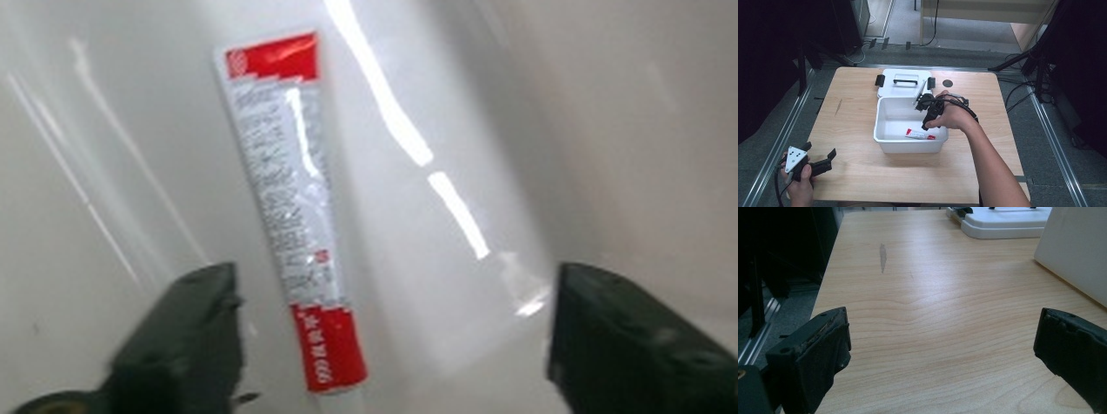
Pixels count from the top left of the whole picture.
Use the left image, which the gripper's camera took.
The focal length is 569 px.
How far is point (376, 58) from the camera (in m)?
0.19
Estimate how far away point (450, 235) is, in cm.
19.7
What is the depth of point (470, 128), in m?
0.19
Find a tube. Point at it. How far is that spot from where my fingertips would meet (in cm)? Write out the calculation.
Where the fingertips would meet: pixel (396, 306), depth: about 11.2 cm
Tube: pixel (295, 209), depth: about 19.3 cm
Forward = object depth - fingertip depth = 19.3 - 11.2 = 8.1 cm
Right of the fingertips: about -2.8 cm
Down from the fingertips: about -2.8 cm
Distance = sqrt(forward^2 + right^2 + down^2) = sqrt(8.1^2 + (-2.8)^2 + (-2.8)^2) = 9.0 cm
